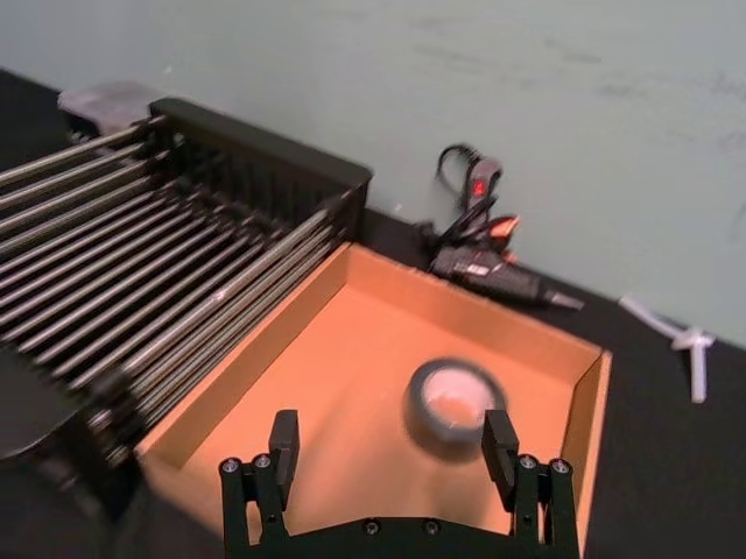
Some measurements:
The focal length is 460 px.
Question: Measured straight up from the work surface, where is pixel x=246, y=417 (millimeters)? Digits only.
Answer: 0

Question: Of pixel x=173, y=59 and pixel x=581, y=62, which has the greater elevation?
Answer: pixel x=581, y=62

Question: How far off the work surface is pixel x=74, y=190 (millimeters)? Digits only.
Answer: 46

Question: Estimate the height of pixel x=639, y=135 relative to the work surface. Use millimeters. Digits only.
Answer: 140

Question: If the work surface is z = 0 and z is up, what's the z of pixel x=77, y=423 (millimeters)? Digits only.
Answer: 82

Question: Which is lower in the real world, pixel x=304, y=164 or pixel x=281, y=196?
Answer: pixel x=281, y=196

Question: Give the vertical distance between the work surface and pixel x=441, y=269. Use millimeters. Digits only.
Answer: 20

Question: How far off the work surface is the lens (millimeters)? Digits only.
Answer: 250

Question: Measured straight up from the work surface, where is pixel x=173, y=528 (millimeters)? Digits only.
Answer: 0

